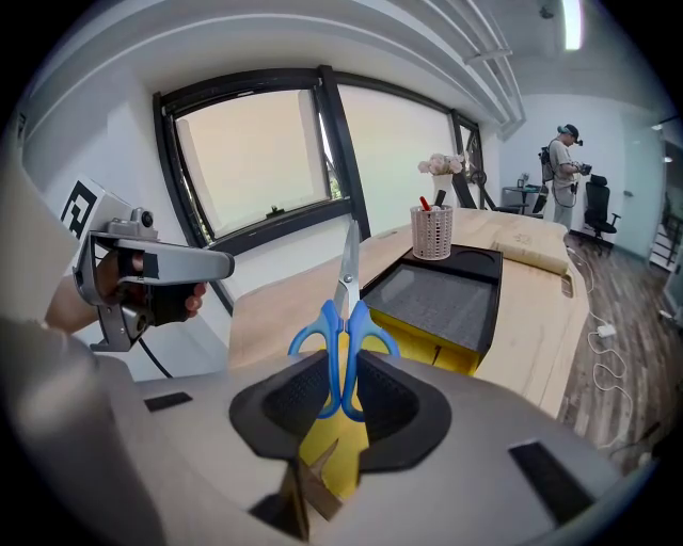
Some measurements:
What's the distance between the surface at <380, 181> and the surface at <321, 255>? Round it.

about 69 cm

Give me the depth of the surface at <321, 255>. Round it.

about 105 cm

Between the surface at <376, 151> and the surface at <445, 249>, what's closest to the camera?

the surface at <445, 249>

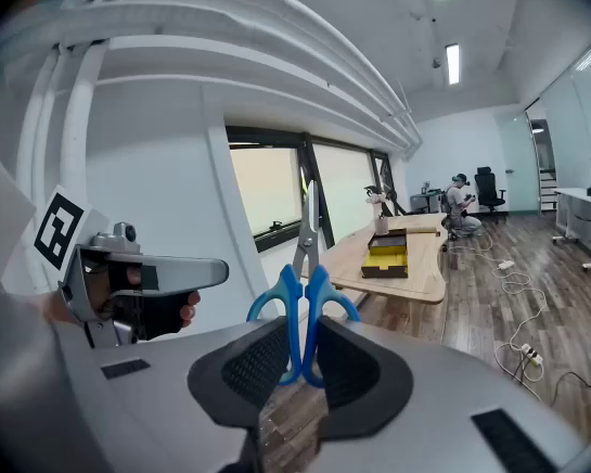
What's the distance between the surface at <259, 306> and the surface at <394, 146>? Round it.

about 384 cm

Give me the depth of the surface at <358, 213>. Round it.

about 231 cm

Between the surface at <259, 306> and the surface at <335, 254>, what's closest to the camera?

the surface at <259, 306>

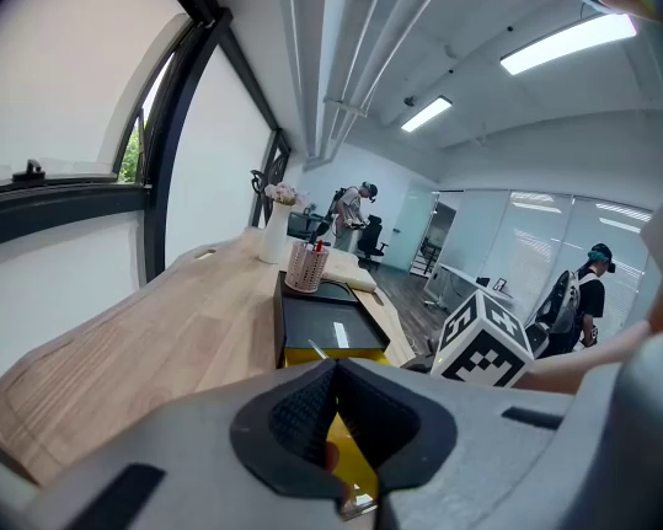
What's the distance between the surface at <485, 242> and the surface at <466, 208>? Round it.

about 95 cm

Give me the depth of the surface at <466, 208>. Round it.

about 322 cm

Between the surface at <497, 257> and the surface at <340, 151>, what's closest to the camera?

the surface at <497, 257>

